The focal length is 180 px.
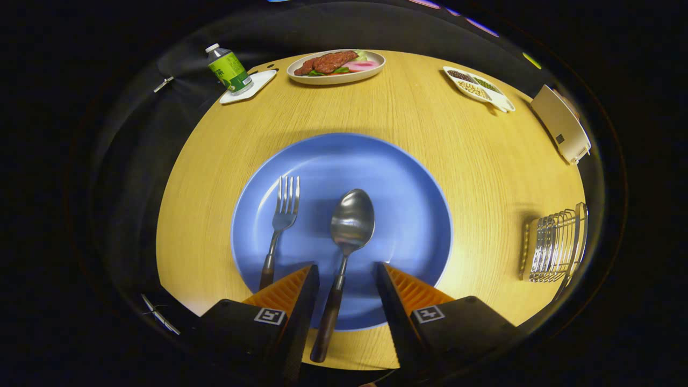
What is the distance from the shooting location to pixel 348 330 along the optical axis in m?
0.114

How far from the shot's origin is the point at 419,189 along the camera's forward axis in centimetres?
16.3

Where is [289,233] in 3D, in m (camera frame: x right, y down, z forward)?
(-0.061, 0.039, 0.172)

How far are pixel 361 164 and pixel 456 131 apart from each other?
15.6 centimetres

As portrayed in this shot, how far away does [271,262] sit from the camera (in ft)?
0.479

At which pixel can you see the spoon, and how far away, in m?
(352, 221), 0.151 m

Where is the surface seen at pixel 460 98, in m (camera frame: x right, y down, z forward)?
(0.206, -0.215, 0.220)

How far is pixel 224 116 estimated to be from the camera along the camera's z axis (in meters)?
0.274

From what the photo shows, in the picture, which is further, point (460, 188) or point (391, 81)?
point (391, 81)

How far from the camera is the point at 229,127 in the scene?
0.257 m

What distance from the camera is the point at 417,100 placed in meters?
0.223

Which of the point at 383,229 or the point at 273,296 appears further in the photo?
the point at 383,229

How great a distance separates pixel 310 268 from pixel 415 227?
0.105 m

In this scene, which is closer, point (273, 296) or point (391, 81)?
point (273, 296)

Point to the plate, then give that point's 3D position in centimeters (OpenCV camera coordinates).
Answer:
[408, 183], at (6.1, -2.0, 16.9)

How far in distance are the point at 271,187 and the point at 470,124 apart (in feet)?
0.975

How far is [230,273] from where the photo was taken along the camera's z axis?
172 millimetres

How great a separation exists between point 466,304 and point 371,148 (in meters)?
0.174

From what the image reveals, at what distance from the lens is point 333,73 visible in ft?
0.836
